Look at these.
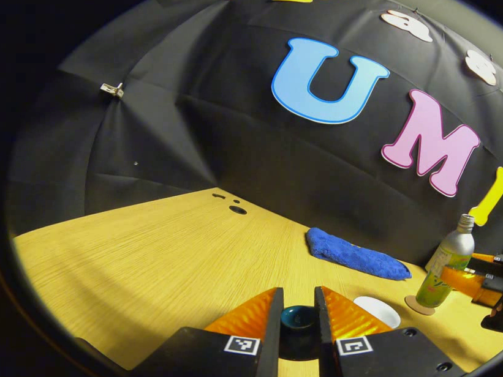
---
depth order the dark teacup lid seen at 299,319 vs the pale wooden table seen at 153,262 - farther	pale wooden table
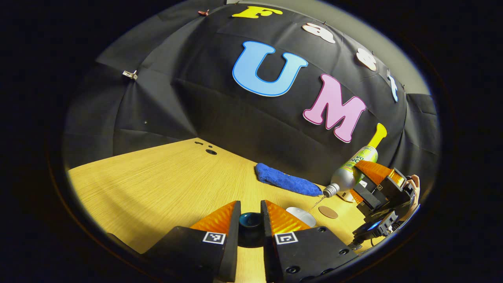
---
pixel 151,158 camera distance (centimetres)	25
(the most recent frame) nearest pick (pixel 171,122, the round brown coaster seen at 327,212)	round brown coaster seen at 327,212
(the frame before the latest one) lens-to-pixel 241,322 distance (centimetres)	8
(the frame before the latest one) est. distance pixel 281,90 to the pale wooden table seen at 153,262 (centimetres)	56
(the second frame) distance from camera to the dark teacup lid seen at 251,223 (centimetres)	10
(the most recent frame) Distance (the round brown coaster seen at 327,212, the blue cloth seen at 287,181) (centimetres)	22
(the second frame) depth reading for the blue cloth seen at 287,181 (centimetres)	47
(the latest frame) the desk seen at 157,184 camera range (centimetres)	18
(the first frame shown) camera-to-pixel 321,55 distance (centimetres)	46
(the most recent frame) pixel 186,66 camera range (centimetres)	45
